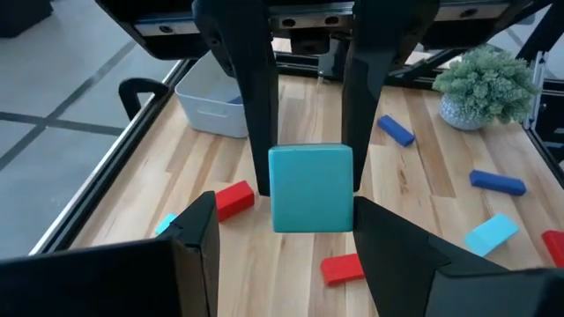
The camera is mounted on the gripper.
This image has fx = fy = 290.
When adding a border on one side to centre the small purple-blue rectangular block located at (397, 131), which side gets the border, left or right?
right

Sliding a ruler held flat across the picture from its top edge downward, which of the teal block located at (310, 167) or the red block located at (341, 268) does the ruler reach first?
the teal block

Would a right-to-left scan of this photo reach the small purple-blue rectangular block located at (397, 131) before the teal block located at (310, 167)?
yes

Counting pixel rows from the top of the image, which of the teal block located at (310, 167) or the red block located at (341, 268) has the higher row index?
the red block

